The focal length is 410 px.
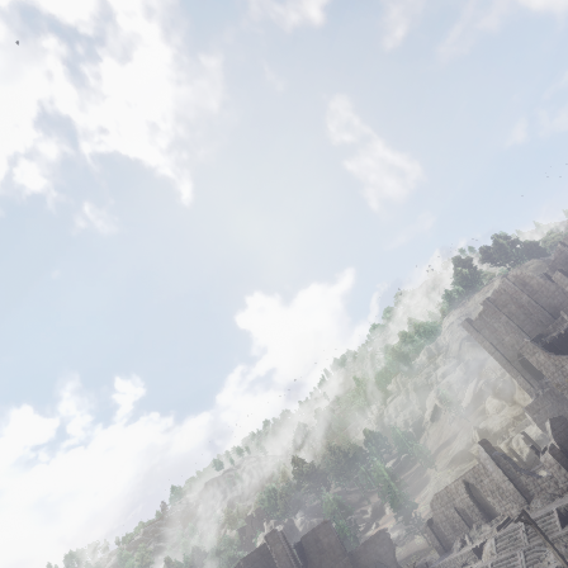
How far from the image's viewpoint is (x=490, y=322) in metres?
58.7

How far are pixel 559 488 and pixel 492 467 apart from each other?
560 cm

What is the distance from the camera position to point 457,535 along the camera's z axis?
1805 inches

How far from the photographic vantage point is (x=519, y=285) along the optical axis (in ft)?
178

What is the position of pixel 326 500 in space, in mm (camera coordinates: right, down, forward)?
(8165, 41471, 81928)

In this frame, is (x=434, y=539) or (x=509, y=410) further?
(x=509, y=410)

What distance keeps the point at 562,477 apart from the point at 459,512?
1362 cm

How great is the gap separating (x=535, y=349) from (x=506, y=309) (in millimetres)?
12420

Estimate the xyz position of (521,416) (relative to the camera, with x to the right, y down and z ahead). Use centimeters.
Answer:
(4234, 2323, 7488)

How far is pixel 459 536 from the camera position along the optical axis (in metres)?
45.0

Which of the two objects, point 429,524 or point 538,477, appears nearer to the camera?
point 538,477

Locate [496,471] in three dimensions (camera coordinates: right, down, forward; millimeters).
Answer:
(20035, 17450, 39990)

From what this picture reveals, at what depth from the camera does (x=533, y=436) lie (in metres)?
63.2

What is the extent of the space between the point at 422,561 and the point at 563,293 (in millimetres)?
37968

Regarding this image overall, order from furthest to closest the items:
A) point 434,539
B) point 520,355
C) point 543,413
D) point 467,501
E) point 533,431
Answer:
point 533,431
point 520,355
point 543,413
point 434,539
point 467,501

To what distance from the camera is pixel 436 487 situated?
80929 mm

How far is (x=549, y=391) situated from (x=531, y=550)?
23288 millimetres

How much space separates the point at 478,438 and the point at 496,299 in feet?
119

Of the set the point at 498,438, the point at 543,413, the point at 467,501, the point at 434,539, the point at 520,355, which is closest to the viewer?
the point at 467,501

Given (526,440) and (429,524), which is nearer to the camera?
(429,524)

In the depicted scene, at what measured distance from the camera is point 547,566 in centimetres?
3073

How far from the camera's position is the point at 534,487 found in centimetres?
3754

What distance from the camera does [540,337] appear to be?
48631 mm
